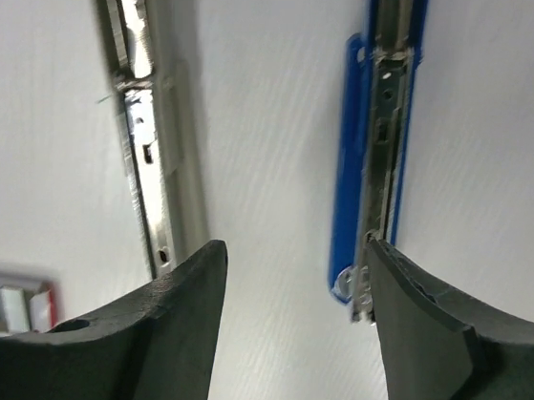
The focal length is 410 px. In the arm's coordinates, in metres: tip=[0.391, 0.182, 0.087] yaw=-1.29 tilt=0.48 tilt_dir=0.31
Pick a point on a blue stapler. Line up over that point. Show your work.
Blue stapler: pixel (380, 141)
Spot straight below the gripper: (299, 174)
Gap right in the picture ≈ 0.036 m
Gap up in the picture ≈ 0.027 m
Picture right, in the arm's axes = (cos(yaw), sin(yaw)) = (cos(-1.29), sin(-1.29)) = (0.277, -0.961)
Picture up, in the arm's axes = (-sin(yaw), cos(yaw)) = (0.961, 0.277)
Move = gap right × picture right + gap up × picture up = 0.036 × (0.277, -0.961) + 0.027 × (0.961, 0.277) = (0.036, -0.027) m
Target = tip + move = (0.391, 0.182) + (0.036, -0.027) = (0.427, 0.155) m
Distance to move = √(0.036² + (-0.027)²) = 0.045 m
Lined up before moving (within 0.02 m)? 0.045 ≥ 0.02, so no
